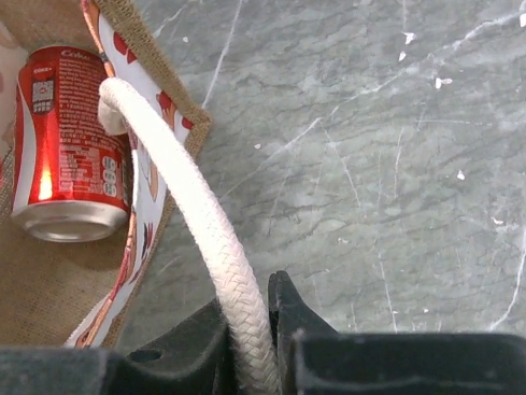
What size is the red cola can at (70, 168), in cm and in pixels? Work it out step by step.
True size ≈ 12.1 cm
Edge pixels: (70, 46), (70, 241)
Size in the image = 241 - 46 = 195 px
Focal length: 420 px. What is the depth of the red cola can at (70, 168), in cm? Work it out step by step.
Depth = focal length · true size / size in the image = 420 · 12.1 / 195 = 26.1 cm
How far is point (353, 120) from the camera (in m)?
0.286
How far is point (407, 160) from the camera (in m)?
0.274
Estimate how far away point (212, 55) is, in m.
0.313
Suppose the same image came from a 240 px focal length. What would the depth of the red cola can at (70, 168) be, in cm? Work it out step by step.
Depth = focal length · true size / size in the image = 240 · 12.1 / 195 = 14.9 cm
